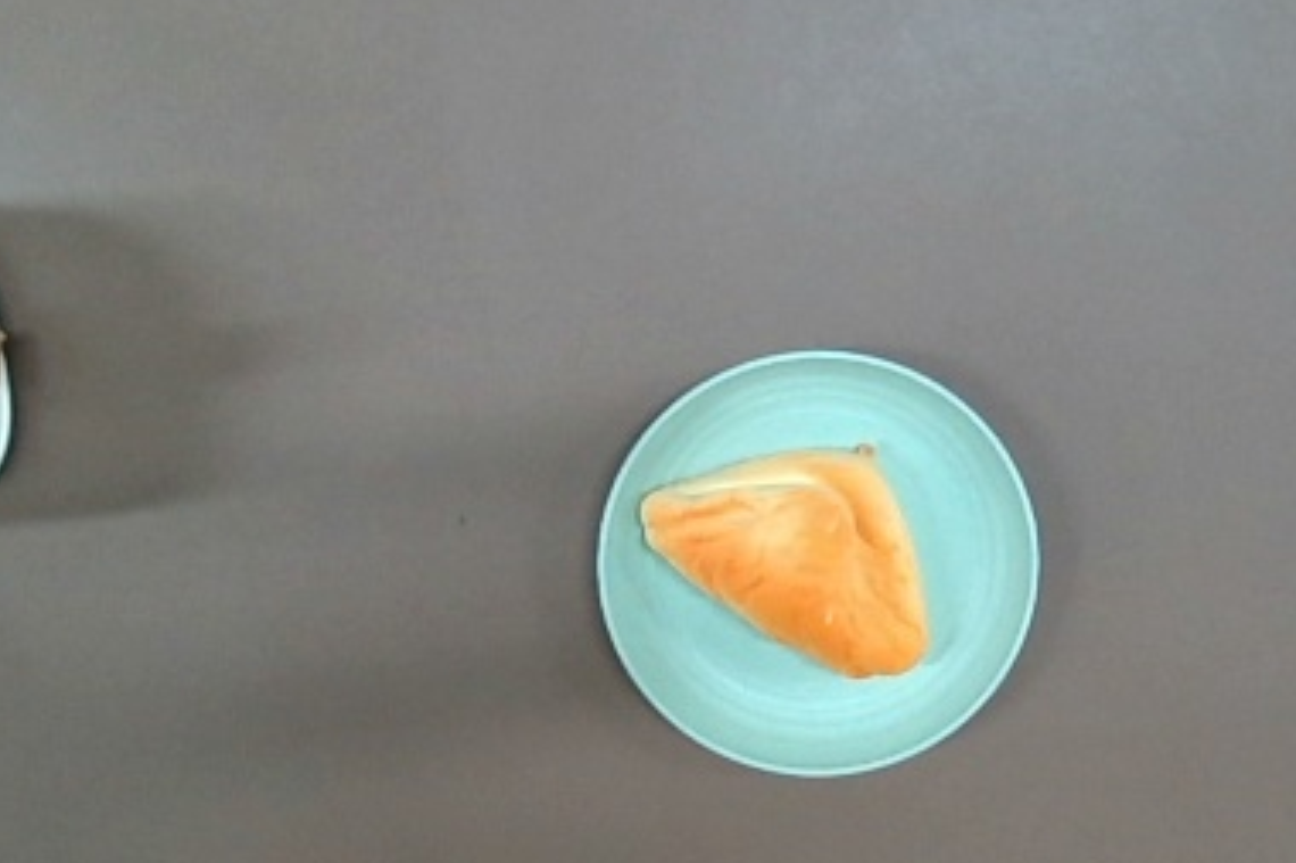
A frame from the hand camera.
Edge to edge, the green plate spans 20.0 centimetres.
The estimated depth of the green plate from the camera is 61.6 centimetres.
